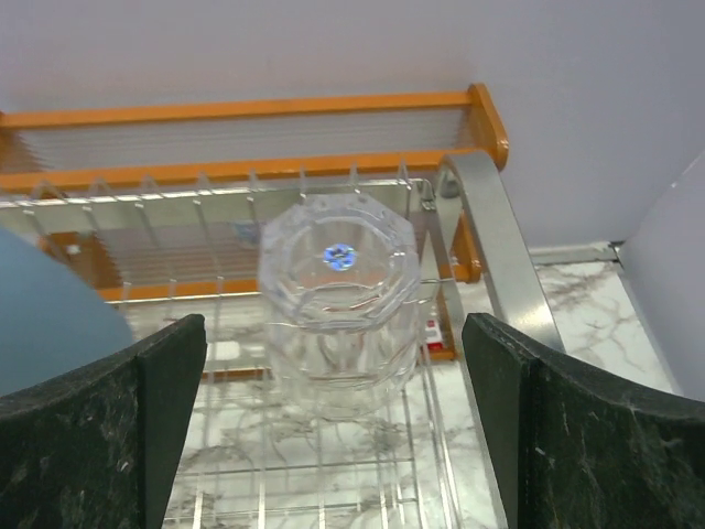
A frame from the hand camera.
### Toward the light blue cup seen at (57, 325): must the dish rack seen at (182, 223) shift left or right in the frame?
Left.

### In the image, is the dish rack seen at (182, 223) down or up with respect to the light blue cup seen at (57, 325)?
Up.

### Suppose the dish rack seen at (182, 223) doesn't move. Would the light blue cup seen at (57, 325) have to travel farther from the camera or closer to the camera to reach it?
Farther.

